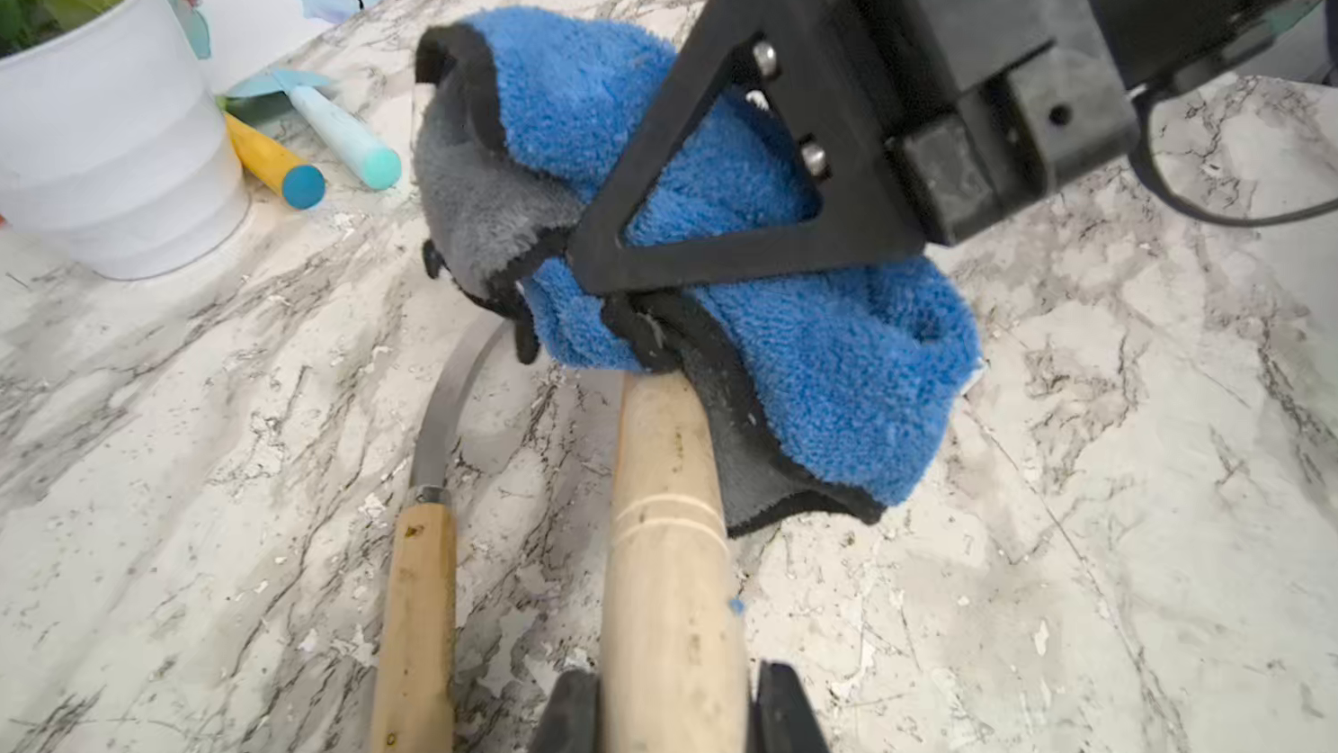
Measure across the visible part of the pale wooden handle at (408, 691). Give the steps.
Real span ≈ 2.1 cm
Endpoints: (375, 691), (450, 693)
Apparent span = √((450 − 375)² + (693 − 691)²) = 75 px
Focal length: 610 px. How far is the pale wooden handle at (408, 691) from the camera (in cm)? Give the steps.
Depth = focal length × real span / apparent span = 610 × 2.1 / 75 = 17.1 cm
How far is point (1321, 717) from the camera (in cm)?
17.3
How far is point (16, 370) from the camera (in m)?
0.30
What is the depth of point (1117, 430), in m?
0.23
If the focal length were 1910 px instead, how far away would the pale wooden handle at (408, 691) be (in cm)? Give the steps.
Depth = focal length × real span / apparent span = 1910 × 2.1 / 75 = 53.5 cm
